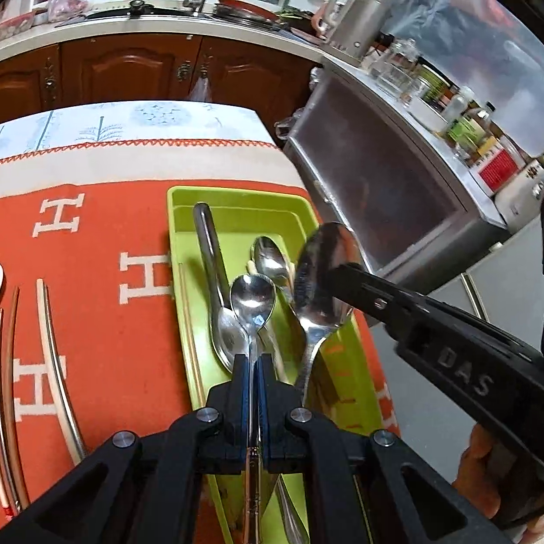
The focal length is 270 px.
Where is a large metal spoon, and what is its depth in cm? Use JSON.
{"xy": [332, 246], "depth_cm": 15.1}
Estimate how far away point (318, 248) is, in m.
0.154
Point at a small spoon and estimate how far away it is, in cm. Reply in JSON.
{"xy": [269, 260], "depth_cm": 21.6}
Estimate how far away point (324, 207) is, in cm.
72.3
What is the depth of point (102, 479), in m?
0.052
